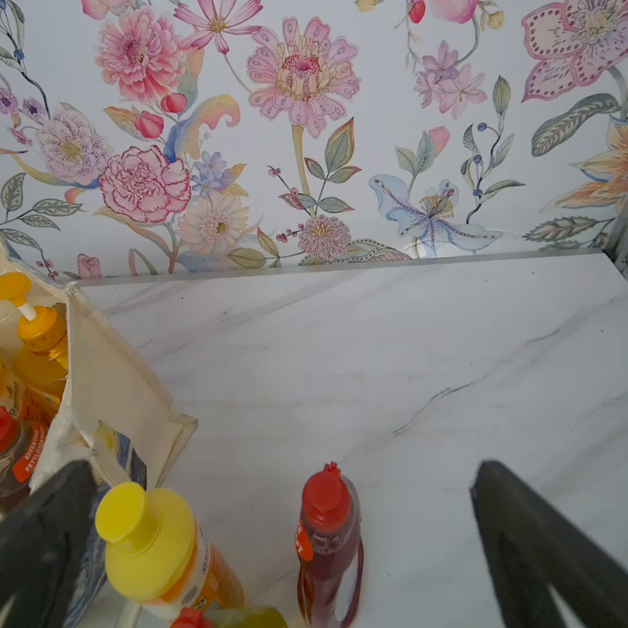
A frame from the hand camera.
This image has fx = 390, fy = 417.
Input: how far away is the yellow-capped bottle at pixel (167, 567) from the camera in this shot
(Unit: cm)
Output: 22.3 centimeters.
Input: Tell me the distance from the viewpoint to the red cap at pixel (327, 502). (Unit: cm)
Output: 23.3 centimeters.
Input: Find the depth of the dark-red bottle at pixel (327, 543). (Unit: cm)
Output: 24.5 centimeters.
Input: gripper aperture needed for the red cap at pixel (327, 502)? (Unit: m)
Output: 0.030 meters.
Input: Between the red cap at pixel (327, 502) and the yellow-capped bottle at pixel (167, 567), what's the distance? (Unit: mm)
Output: 97 millimeters.
